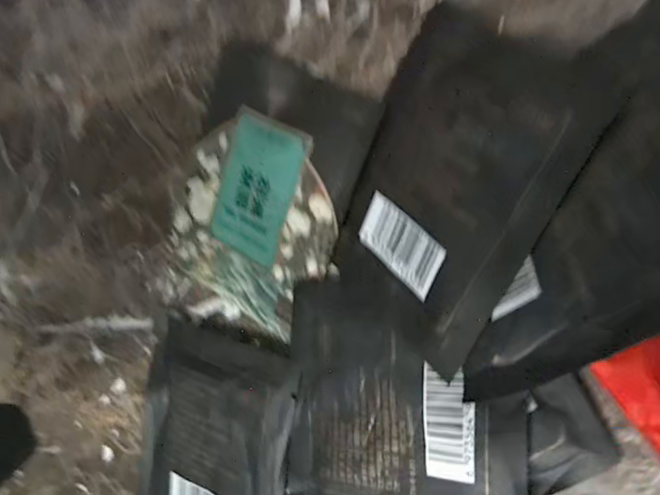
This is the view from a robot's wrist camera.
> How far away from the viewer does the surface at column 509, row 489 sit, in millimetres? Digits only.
175
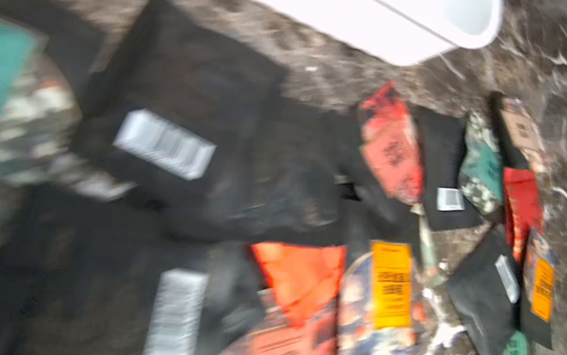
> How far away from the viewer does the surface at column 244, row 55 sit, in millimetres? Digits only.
206
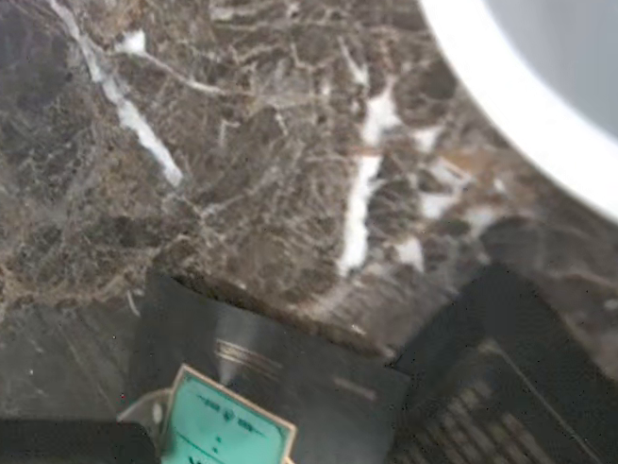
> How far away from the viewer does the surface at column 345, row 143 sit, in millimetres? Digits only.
150
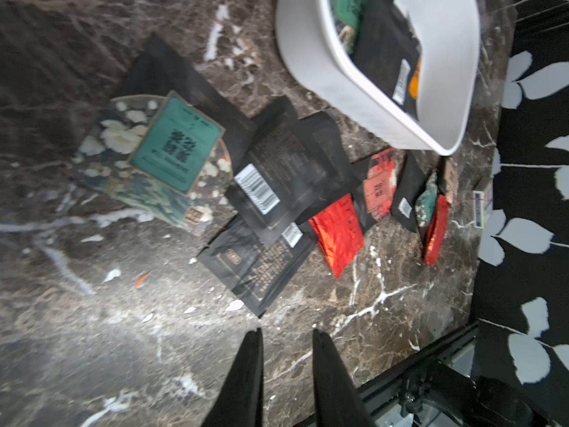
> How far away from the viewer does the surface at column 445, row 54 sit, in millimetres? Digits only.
272
